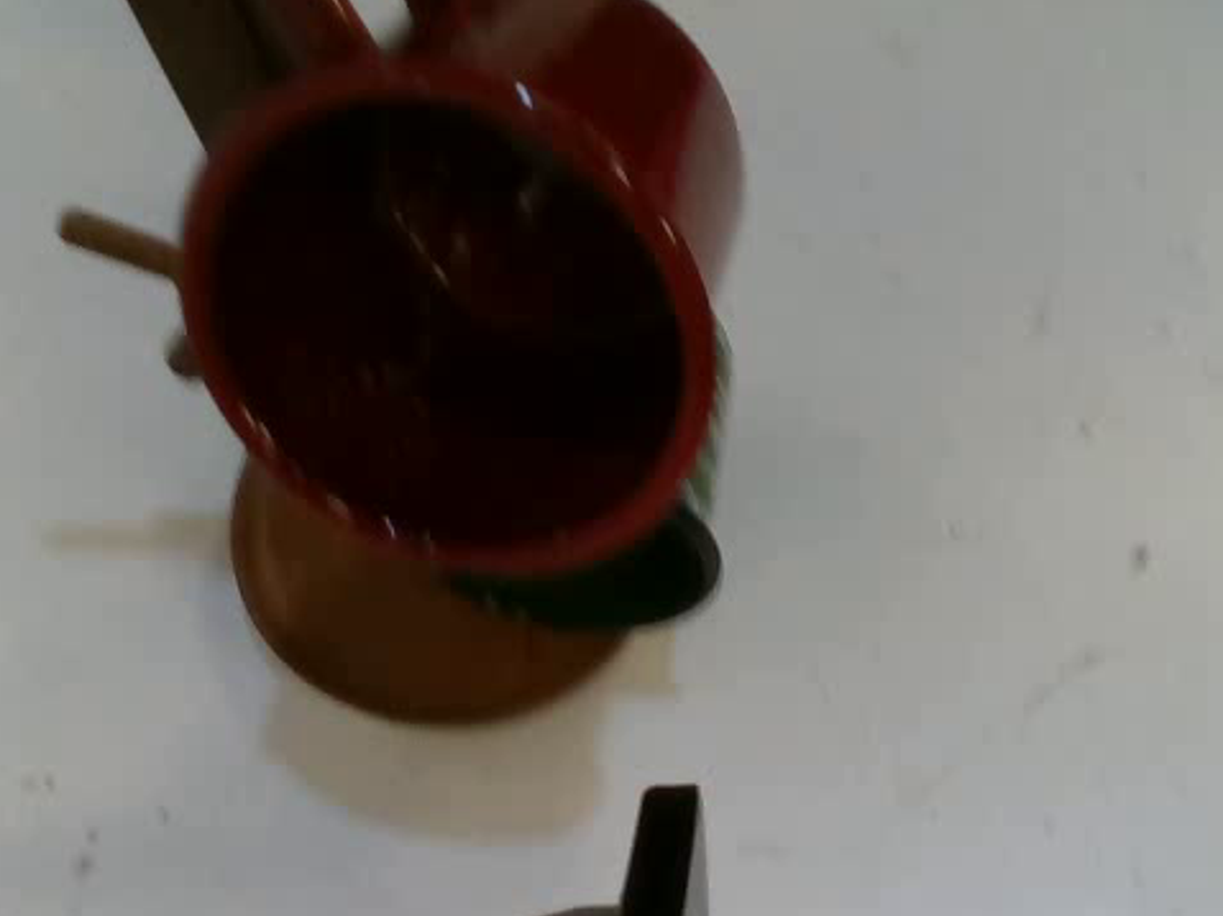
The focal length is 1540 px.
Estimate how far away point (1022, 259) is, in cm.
57.8
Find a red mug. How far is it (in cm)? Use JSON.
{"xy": [459, 234], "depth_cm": 35.5}
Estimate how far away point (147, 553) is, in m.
0.541
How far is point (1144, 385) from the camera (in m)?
0.556
